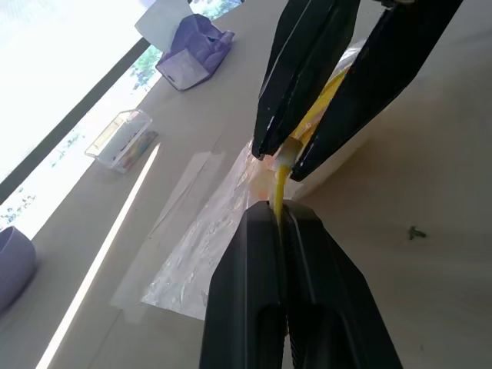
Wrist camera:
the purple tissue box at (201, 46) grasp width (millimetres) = 82
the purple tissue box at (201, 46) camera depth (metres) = 0.479
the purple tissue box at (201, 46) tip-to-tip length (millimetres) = 125
